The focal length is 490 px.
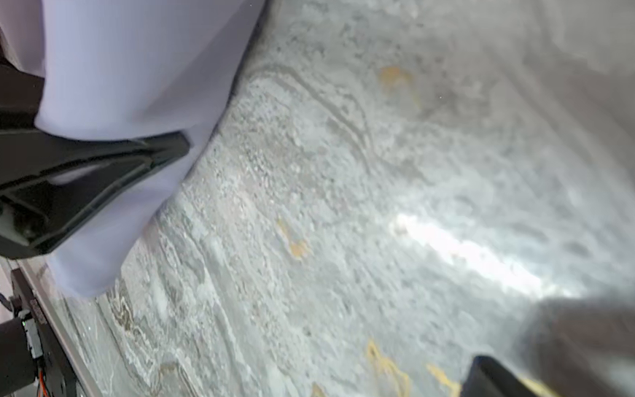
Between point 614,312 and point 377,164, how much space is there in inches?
2.07

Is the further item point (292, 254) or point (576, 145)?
point (292, 254)

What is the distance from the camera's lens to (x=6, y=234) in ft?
0.525

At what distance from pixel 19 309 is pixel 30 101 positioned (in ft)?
1.568

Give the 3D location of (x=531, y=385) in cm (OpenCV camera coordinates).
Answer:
(4.2, 3.4, 12.1)

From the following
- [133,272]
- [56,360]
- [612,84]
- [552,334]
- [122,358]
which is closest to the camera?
[612,84]

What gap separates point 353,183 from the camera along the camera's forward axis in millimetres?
140

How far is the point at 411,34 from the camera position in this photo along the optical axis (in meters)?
0.115

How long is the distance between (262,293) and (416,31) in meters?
0.107

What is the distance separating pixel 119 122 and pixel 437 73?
8.6cm

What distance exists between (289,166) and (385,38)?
0.052m

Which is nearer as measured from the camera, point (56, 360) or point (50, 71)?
point (50, 71)

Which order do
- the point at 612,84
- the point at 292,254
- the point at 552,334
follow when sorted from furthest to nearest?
the point at 292,254
the point at 552,334
the point at 612,84

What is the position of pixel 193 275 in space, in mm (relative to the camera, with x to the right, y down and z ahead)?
(-56, 31, 222)

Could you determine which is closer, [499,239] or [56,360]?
[499,239]

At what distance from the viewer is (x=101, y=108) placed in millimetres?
127

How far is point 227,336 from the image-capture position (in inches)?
8.37

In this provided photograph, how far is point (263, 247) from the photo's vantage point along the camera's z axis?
0.582 feet

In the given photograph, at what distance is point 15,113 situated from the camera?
0.485 ft

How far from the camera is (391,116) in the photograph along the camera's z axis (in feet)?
0.412

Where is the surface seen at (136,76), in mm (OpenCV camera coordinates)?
(-47, -29, 118)

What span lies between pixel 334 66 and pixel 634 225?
6.9 cm

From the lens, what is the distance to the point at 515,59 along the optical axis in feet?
0.335
